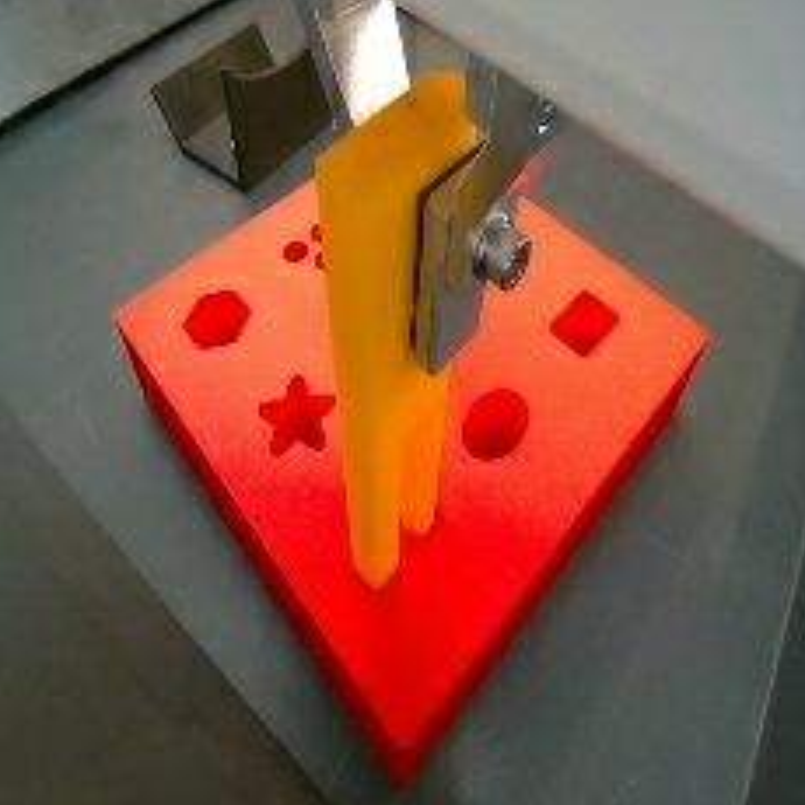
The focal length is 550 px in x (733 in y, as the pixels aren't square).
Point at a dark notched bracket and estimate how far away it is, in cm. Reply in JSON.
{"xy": [232, 110], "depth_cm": 39.7}
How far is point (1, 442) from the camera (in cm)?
29.1
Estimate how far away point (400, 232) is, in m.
0.112
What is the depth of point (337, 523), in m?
0.232
